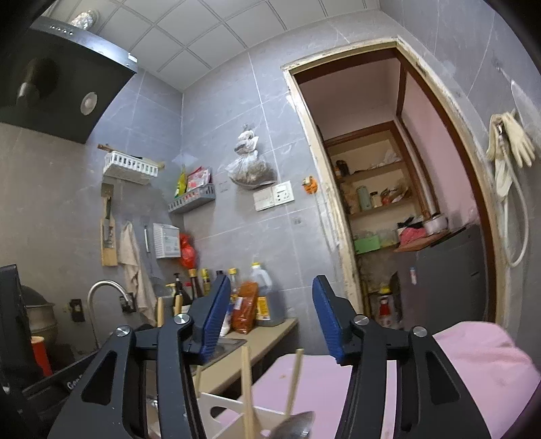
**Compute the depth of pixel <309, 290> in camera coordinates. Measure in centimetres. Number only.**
75.4

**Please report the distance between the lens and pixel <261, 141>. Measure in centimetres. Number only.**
90.3

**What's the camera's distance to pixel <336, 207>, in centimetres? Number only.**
75.0

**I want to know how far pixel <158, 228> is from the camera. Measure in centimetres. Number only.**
85.5

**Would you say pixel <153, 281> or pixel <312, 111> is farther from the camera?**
pixel <312, 111>

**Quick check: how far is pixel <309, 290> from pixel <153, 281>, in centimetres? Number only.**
66.2

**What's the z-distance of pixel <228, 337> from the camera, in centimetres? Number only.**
64.2

